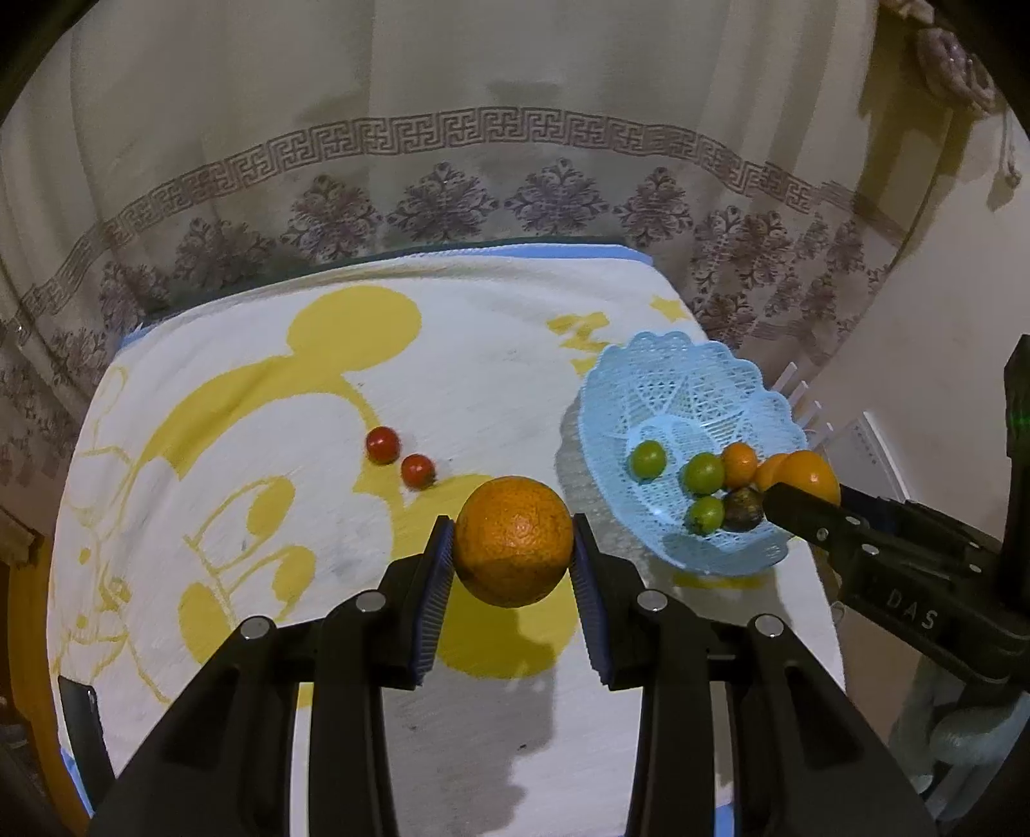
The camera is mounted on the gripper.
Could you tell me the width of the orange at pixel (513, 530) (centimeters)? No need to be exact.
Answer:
~3 centimeters.
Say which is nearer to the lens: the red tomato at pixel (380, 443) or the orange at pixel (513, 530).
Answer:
The orange.
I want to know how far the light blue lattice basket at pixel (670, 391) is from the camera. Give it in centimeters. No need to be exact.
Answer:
~34 centimeters.
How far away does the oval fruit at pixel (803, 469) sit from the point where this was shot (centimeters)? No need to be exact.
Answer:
~14 centimeters.
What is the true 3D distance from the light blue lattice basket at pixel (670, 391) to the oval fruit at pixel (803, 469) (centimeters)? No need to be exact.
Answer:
~21 centimeters.
